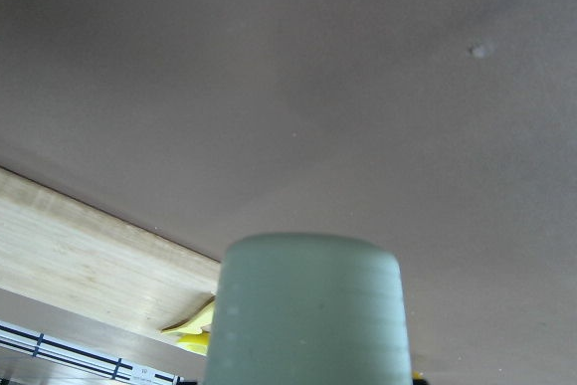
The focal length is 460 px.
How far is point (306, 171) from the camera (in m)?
0.221
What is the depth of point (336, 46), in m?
0.155
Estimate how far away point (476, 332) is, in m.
0.369
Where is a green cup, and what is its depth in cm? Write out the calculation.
Location: (310, 307)
Endpoints: (215, 309), (403, 309)
Span in pixels = 403 − 215 = 188 px
True span ≈ 5.3 cm
Distance from the camera = focal length × true span ÷ span in pixels = 460 × 5.3 ÷ 188 = 13.0 cm
